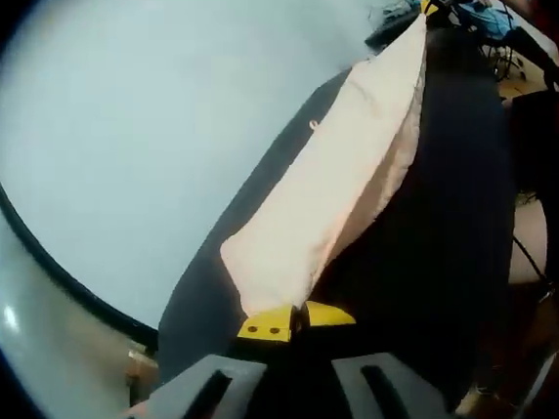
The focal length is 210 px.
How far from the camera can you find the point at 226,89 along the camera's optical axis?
644 mm

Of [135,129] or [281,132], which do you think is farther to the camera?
[281,132]

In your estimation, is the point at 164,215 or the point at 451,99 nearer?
the point at 451,99

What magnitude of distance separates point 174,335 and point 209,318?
0.210 meters

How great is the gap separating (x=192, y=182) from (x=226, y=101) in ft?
1.023

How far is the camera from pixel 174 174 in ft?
2.002

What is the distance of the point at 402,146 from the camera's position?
0.181 metres

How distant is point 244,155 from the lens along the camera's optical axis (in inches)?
28.16

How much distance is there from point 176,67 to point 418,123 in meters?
0.760

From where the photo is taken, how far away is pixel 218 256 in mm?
471

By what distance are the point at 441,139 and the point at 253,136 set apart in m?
0.645

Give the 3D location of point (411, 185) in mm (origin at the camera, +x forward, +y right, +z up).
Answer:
(170, 127, 24)

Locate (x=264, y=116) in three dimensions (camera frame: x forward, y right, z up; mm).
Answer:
(728, -61, 351)

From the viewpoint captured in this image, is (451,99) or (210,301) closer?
(451,99)

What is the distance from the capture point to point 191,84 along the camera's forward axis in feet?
1.911

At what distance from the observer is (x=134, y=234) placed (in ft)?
1.841

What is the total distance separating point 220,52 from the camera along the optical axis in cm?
60.1

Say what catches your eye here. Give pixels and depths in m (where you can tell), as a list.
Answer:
- towel (338,192)
- dark worktop (446,231): 0.120 m
